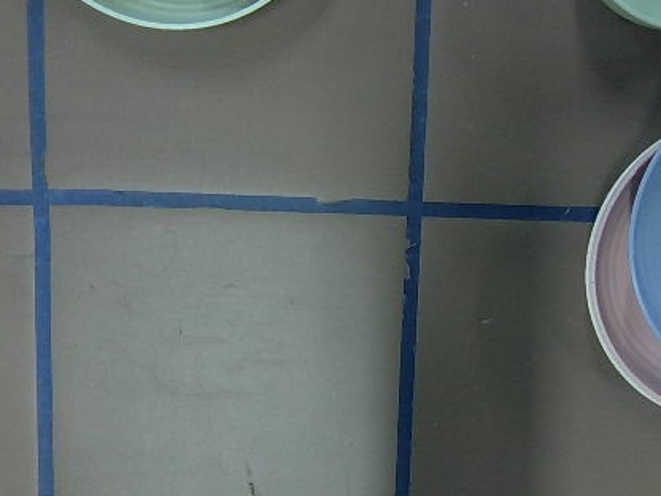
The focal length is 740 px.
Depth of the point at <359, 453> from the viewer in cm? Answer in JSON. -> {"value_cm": 50.1}
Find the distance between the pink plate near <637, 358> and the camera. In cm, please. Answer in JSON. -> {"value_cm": 47.3}
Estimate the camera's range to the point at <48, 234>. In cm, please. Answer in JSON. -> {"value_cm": 49.6}
